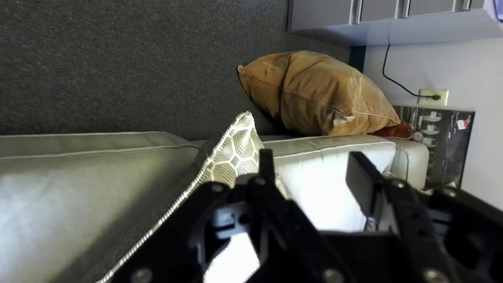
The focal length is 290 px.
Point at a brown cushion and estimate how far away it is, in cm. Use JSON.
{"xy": [315, 93], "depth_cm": 104.1}
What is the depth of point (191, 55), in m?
1.027
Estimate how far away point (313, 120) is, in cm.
106.5
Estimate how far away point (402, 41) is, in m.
1.337
